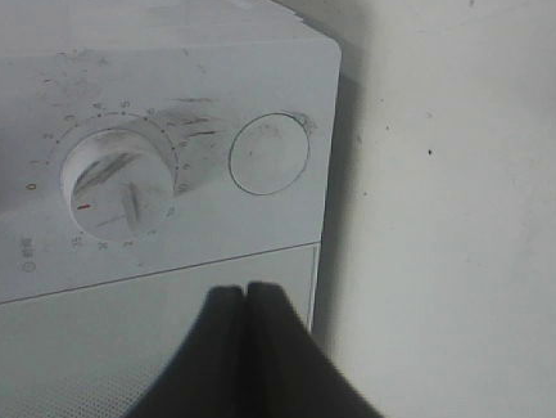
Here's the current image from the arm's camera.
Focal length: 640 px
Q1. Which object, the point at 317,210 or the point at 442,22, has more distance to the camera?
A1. I think the point at 317,210.

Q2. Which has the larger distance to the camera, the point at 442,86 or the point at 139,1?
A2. That's the point at 139,1.

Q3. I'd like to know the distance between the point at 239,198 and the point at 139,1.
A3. I'd say 0.104 m.

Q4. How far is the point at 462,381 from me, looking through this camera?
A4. 0.245 m, roughly.

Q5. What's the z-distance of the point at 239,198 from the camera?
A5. Depth: 0.262 m.

